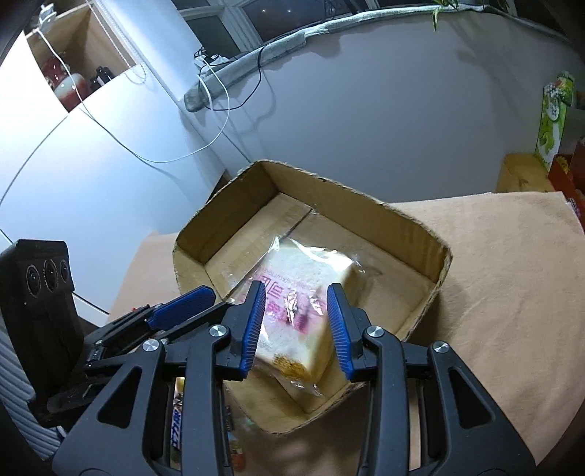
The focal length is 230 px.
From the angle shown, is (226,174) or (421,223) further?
(226,174)

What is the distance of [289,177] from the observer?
0.263 meters

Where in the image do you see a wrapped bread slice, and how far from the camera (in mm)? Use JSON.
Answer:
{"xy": [304, 271], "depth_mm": 178}

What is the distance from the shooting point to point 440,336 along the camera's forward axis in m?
0.137

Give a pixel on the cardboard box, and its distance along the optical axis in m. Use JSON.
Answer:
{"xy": [435, 253], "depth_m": 0.135}

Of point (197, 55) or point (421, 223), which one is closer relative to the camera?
point (421, 223)

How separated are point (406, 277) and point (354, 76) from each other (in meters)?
0.485

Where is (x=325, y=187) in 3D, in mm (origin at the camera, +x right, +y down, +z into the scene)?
(30, -42, 212)

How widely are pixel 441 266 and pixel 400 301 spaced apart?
0.048m

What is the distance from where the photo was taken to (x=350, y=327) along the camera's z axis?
0.262 feet

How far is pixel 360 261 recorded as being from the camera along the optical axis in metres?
0.206

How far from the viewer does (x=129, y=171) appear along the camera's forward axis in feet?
1.498

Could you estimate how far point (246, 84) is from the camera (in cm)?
50.7

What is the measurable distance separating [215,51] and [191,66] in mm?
106

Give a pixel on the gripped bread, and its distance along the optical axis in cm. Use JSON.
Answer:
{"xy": [305, 293], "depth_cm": 16.6}

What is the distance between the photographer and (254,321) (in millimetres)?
86

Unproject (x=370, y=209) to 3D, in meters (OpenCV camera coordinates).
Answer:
(0.062, -0.018, 0.176)

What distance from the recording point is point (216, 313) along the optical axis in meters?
0.116

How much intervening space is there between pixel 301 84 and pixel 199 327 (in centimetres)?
57.0

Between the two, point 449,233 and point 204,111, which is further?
point 204,111
